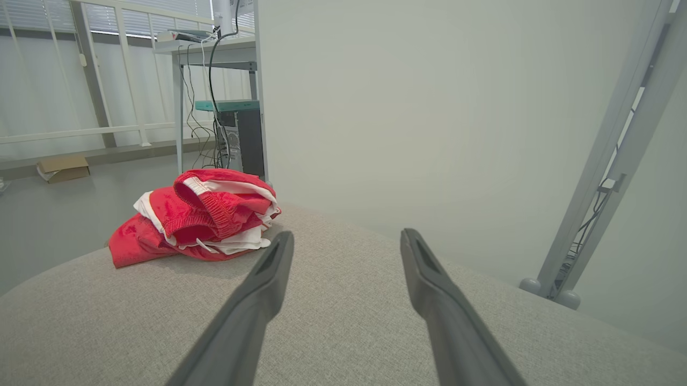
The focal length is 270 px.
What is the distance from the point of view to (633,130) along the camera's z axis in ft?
1.35

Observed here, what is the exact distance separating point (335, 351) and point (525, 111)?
0.53 m

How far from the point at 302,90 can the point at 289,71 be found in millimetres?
82

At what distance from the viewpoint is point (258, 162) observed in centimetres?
170.5

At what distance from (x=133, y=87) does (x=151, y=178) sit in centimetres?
64.7

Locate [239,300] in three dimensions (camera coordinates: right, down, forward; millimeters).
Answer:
(-29, 30, 73)

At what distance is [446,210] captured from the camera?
2.093ft

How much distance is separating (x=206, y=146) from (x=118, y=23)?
34.63 inches

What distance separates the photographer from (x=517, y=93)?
1.622 ft

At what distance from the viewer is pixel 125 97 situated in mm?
1778

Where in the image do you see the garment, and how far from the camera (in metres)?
[198,220], 0.316 metres

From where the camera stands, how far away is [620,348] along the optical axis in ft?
0.86

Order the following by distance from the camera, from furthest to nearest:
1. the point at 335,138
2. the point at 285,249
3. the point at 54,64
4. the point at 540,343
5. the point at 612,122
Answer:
the point at 54,64 > the point at 335,138 > the point at 612,122 > the point at 540,343 > the point at 285,249

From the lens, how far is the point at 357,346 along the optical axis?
9.60 inches

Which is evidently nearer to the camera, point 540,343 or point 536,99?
point 540,343

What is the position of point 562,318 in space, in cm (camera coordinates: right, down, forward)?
(26.0, 14.9, 30.2)

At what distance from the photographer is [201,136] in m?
1.91

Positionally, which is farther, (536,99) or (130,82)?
(130,82)
